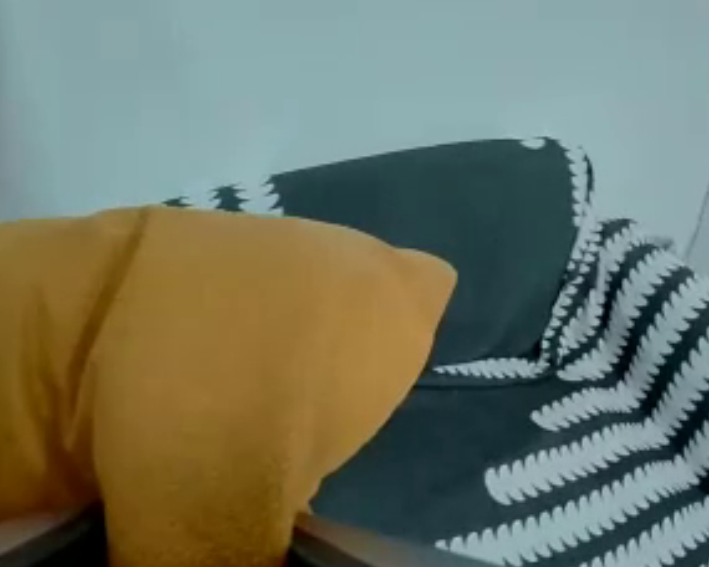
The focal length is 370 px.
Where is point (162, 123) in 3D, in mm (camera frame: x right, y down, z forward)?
(-203, -194, 386)

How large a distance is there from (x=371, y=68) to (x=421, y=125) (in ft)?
0.31

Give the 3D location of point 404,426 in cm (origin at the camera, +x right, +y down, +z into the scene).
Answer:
(6.8, 17.2, 47.4)

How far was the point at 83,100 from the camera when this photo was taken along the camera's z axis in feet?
1.10

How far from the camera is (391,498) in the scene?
38.9 centimetres

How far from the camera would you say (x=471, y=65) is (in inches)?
19.64

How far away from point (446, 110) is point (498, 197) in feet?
0.42

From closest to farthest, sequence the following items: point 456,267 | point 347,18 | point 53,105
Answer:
point 53,105
point 347,18
point 456,267

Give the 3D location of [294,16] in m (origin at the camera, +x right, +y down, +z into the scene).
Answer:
(-0.042, -0.302, 0.397)

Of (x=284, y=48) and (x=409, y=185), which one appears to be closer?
(x=284, y=48)

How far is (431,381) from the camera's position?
1.752 ft

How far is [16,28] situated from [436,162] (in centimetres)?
52.3

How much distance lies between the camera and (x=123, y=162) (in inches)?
15.10

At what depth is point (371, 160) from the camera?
48.6 centimetres

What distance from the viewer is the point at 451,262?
1.697ft

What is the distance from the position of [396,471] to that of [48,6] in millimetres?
652

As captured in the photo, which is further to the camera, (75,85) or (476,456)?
(476,456)

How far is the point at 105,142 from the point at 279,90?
0.699ft

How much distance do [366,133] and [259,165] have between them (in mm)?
139

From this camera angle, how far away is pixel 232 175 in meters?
0.44

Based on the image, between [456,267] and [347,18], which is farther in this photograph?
[456,267]

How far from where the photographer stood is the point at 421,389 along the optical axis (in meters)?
0.53

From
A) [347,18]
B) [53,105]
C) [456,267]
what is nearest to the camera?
[53,105]
